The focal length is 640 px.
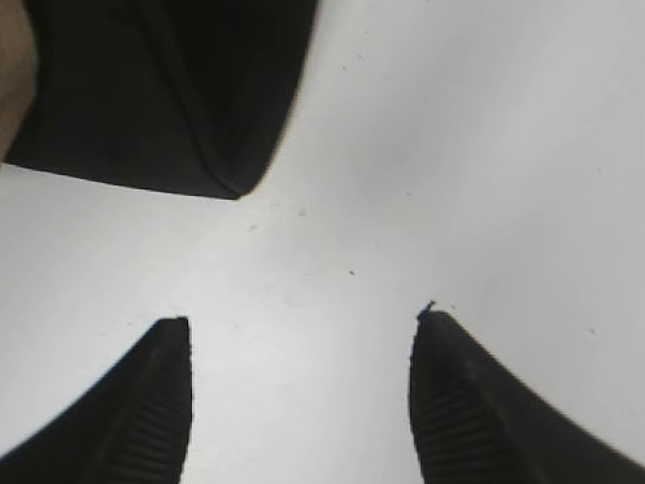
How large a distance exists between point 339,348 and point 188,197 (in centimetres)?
10.7

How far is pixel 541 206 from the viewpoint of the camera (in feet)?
1.02

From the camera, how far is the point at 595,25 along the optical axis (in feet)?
0.99

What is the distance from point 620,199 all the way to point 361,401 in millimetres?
159

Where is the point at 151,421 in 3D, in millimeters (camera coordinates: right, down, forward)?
(-25, 26, 92)

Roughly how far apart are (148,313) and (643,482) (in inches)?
11.12

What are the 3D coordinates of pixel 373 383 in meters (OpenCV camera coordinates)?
(0.025, 0.071, 0.321)

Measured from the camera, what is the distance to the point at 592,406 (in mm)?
316

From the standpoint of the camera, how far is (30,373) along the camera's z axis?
1.082ft

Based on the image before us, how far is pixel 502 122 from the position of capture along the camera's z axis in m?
0.31

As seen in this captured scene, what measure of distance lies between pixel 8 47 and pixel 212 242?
16.5 cm

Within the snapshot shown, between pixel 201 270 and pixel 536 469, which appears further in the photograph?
pixel 201 270

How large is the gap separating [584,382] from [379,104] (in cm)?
16.8

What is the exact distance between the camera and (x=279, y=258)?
31.9 centimetres

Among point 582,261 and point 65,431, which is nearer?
point 65,431

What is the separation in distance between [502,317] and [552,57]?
0.413 feet

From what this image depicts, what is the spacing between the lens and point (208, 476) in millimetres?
329

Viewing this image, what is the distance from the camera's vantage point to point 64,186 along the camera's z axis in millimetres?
321

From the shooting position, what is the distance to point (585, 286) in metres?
0.31

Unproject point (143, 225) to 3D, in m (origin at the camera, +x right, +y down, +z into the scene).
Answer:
(-0.091, -0.009, 0.321)
